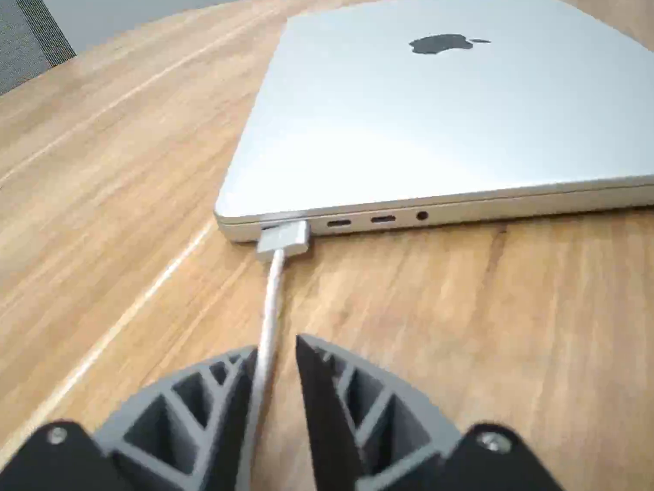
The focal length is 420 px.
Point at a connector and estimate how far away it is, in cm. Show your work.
Location: (289, 238)
Endpoints: (256, 246), (309, 234)
Apparent size = √((309 − 256)² + (246 − 234)²) = 54 px
Physical size ≈ 1.8 cm
Distance from the camera = focal length × physical size ÷ apparent size = 420 × 1.8 ÷ 54 = 14.0 cm
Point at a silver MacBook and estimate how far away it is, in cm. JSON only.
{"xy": [470, 104], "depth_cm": 17.6}
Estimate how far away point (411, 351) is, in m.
0.111
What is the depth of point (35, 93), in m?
0.475
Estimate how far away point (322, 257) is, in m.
0.147
